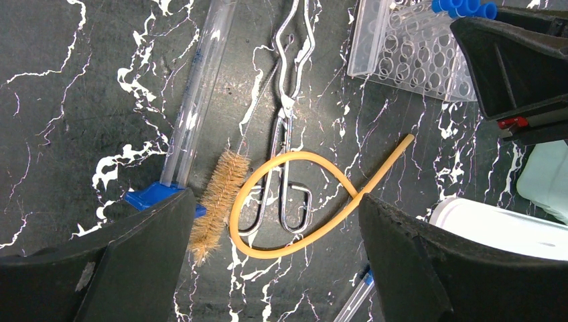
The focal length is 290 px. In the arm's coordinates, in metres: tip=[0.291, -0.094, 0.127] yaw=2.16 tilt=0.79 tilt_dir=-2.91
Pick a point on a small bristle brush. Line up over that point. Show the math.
Small bristle brush: pixel (231, 169)
Going straight down, the gripper lands at: (237, 169)
Error right in the picture ≈ -0.005 m
Error up in the picture ≈ 0.000 m
Picture right, in the arm's axes = (cos(yaw), sin(yaw)) = (cos(2.16), sin(2.16)) = (-0.556, 0.831)
Picture up, in the arm's axes = (-sin(yaw), cos(yaw)) = (-0.831, -0.556)
Move = error right × picture right + error up × picture up = -0.005 × (-0.556, 0.831) + 0.000 × (-0.831, -0.556) = (0.003, -0.004) m
Target = tip + move = (0.291, -0.094) + (0.003, -0.004) = (0.294, -0.098) m
Distance to move = √(0.003² + (-0.004)²) = 0.005 m
Lined up already (within 0.02 m)? 0.005 < 0.02, so yes
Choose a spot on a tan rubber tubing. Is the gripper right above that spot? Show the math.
Tan rubber tubing: pixel (261, 254)
Going straight down, the gripper lands at: (237, 169)
Error right in the picture ≈ 0.023 m
Error up in the picture ≈ -0.083 m
Picture right, in the arm's axes = (cos(yaw), sin(yaw)) = (cos(2.16), sin(2.16)) = (-0.556, 0.831)
Picture up, in the arm's axes = (-sin(yaw), cos(yaw)) = (-0.831, -0.556)
Move = error right × picture right + error up × picture up = 0.023 × (-0.556, 0.831) + (-0.083) × (-0.831, -0.556) = (0.056, 0.065) m
Target = tip + move = (0.291, -0.094) + (0.056, 0.065) = (0.347, -0.029) m
Distance to move = √(0.056² + 0.065²) = 0.086 m
Lined up (within 0.02 m)? 0.086 ≥ 0.02, so no
